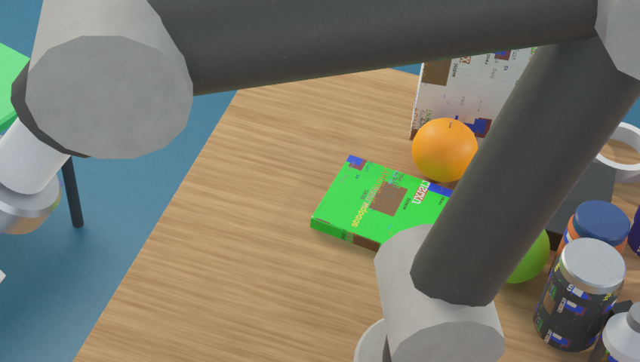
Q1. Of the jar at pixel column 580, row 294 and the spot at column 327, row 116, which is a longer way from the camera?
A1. spot at column 327, row 116

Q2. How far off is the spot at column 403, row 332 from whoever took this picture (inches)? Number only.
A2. 29.8

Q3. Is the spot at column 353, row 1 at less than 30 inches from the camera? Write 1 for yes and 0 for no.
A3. 1

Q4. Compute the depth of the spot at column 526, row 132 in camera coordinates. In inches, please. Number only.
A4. 25.0

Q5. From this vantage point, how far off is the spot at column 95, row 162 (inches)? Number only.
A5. 92.4

